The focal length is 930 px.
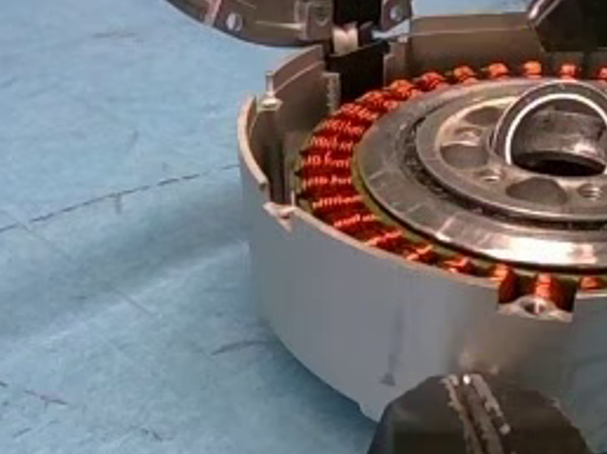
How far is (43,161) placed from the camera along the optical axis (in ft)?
0.669

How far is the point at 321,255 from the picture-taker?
118 millimetres

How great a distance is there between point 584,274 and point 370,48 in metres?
0.067

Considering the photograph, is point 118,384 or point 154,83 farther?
point 154,83

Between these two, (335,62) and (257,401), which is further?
(335,62)

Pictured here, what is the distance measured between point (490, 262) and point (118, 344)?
6.5 cm

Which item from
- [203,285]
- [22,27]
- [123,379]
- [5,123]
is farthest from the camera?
[22,27]

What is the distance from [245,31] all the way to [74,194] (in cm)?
6.1

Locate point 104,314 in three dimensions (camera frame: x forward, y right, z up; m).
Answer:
(0.156, -0.033, -0.015)

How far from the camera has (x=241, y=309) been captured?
0.156 m

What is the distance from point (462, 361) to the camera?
0.356 ft

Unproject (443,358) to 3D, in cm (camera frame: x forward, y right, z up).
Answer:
(11.0, 1.7, -1.6)

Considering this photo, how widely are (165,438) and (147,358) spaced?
0.061 feet

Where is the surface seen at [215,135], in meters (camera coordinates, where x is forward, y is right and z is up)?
(0.212, -0.019, 0.020)

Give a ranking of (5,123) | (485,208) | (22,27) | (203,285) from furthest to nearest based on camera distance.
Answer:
(22,27)
(5,123)
(203,285)
(485,208)

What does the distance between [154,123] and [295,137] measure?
74mm

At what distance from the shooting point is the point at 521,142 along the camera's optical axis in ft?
0.438

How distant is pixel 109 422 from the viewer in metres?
0.134

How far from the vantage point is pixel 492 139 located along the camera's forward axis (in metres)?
0.133

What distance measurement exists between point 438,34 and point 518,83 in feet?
0.071

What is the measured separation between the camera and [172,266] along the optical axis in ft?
0.550

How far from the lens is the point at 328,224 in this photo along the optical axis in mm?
124

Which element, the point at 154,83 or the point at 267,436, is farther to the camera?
the point at 154,83
